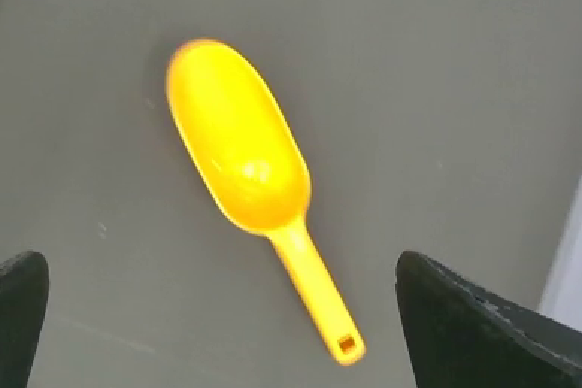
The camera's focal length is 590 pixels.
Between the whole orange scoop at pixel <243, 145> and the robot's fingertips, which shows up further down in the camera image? The robot's fingertips.
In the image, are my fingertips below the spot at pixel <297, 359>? No.
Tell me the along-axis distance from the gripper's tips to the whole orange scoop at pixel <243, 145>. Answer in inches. Roughly 6.2 in.
